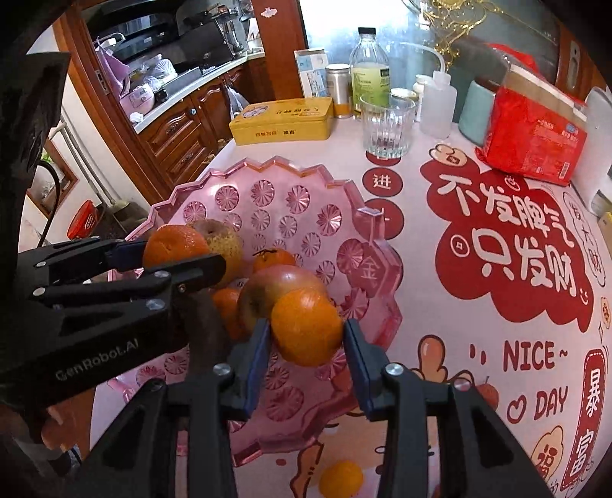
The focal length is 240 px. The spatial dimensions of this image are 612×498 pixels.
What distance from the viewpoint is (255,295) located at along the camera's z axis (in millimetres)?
155

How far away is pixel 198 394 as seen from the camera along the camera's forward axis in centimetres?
6.2

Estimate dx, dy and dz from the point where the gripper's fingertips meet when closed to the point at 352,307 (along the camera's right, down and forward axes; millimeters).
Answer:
(31, -5, 35)

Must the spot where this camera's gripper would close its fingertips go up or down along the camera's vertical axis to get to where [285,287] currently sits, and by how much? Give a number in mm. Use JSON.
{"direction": "up", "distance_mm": 21}

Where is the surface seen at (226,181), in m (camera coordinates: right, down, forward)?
(-0.091, -0.094, 0.244)

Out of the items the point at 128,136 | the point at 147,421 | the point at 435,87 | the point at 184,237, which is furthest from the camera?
the point at 128,136

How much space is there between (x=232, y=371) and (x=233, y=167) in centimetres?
22.4

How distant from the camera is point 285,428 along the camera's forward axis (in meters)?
0.110

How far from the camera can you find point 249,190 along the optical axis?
24.5cm

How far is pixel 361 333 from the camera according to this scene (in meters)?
0.106

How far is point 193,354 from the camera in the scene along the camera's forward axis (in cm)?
14.2

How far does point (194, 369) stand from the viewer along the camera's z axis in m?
0.135

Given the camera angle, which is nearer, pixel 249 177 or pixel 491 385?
pixel 491 385

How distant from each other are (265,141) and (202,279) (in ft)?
1.157

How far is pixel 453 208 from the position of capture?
25.2 cm

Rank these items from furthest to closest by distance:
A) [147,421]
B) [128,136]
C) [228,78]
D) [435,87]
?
1. [228,78]
2. [128,136]
3. [435,87]
4. [147,421]

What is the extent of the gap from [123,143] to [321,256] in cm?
99.8

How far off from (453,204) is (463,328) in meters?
0.163

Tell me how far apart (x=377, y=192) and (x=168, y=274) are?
0.853ft

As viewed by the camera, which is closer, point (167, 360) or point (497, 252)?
point (167, 360)

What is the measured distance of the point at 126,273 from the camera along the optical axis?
191 mm

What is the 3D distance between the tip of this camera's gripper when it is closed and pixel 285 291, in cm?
3.0

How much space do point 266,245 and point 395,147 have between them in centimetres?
24.1

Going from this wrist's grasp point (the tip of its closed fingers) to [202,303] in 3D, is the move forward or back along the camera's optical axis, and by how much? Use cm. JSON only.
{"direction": "forward", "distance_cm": 3.1}

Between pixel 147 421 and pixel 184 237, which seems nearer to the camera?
pixel 147 421

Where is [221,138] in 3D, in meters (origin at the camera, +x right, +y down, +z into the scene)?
(-0.575, -0.845, 1.345)

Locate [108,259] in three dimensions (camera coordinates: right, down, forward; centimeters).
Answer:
(-12.3, -0.2, 10.7)
